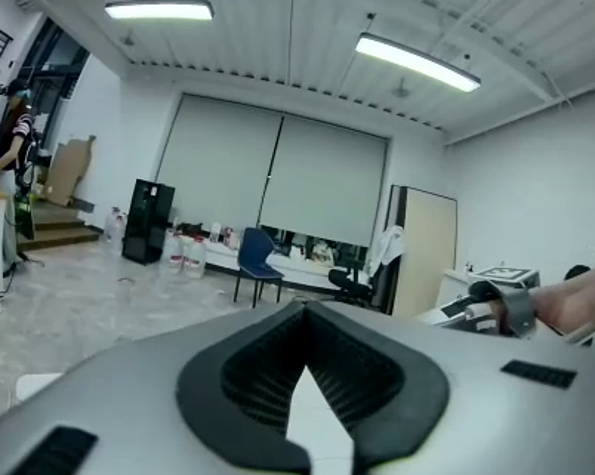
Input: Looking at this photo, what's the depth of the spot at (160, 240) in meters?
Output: 2.94 m.
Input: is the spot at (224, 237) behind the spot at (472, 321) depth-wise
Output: Yes.
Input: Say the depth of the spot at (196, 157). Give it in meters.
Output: 3.29 m.
